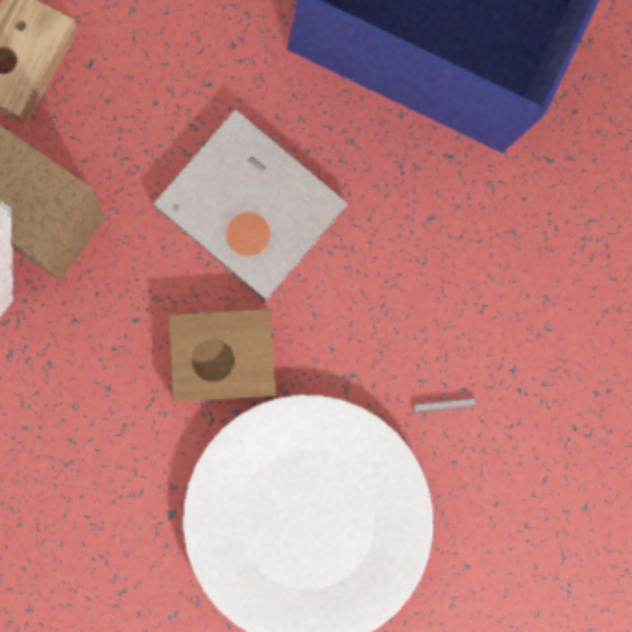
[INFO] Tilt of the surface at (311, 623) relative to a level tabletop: 25 degrees
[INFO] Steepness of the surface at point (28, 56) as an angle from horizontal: 0 degrees
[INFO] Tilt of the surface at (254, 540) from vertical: 90 degrees
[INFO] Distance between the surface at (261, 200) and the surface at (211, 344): 3.9 in
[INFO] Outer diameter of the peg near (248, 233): 1.1 in
